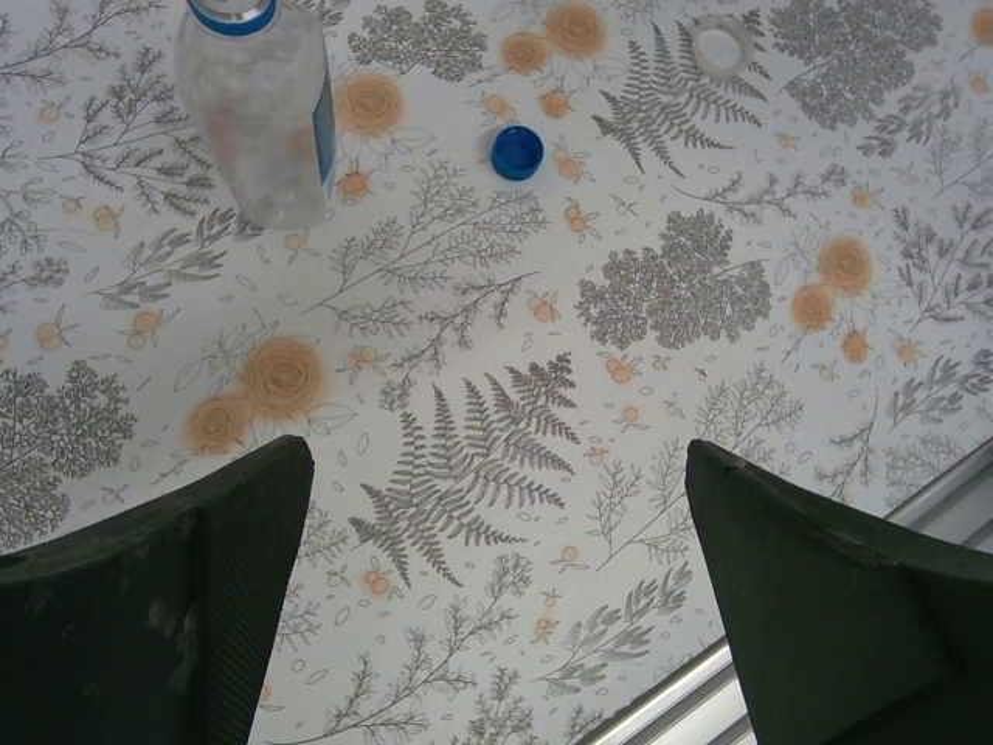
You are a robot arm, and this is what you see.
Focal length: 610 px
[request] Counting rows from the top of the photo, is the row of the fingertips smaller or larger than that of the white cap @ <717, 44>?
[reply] Larger
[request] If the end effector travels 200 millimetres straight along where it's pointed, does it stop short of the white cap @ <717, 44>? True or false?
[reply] True
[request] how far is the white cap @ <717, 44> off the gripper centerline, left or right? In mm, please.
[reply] right by 150
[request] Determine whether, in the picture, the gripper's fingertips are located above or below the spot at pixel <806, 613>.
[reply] Above
